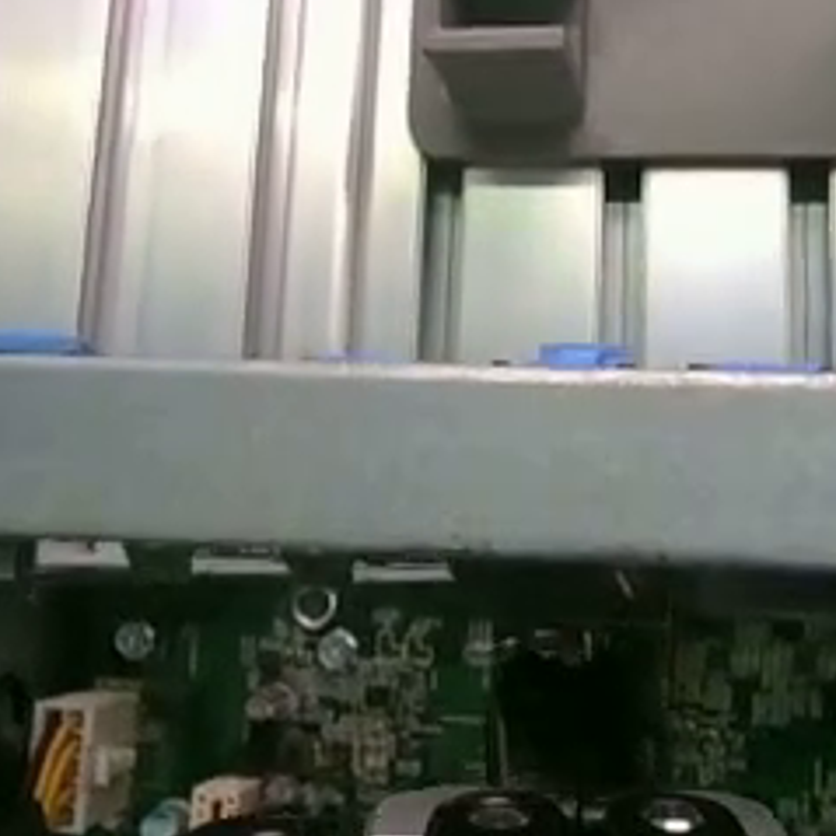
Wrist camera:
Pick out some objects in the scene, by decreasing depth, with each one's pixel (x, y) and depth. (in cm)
white connector: [218, 799], 25.6 cm
white connector: [85, 743], 25.1 cm

